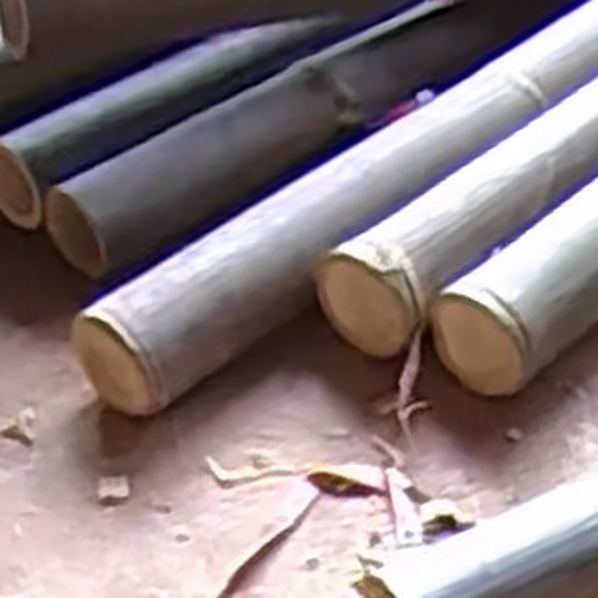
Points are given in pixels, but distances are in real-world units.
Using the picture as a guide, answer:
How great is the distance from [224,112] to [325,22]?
11.6cm

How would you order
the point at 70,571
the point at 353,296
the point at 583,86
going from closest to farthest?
the point at 70,571 → the point at 353,296 → the point at 583,86

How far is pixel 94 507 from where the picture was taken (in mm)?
825

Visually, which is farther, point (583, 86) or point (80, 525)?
point (583, 86)

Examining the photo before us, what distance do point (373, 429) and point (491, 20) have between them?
0.40 meters

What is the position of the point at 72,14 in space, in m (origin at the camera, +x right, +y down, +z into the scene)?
(-0.156, -0.196, 0.974)

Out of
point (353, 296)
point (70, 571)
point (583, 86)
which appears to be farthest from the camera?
point (583, 86)

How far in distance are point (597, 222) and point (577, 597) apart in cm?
32.0

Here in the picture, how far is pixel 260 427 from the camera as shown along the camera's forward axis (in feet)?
2.86

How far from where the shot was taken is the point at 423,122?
39.87 inches

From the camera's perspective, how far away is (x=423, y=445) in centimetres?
85.1

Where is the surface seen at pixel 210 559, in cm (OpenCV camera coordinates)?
(-5.0, 14.8, 79.7)

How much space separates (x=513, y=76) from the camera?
3.492 feet

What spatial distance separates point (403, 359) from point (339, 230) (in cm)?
9.6

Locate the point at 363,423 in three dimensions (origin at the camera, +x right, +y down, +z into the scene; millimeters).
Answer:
(40, 78, 866)

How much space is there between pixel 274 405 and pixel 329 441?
48 mm

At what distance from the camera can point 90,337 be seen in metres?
0.86

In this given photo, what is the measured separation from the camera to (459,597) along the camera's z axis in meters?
0.68

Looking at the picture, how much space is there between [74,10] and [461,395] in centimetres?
37.8

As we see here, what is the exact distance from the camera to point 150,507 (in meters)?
0.83

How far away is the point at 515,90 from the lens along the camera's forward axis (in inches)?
41.22

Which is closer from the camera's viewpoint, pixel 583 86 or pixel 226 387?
pixel 226 387
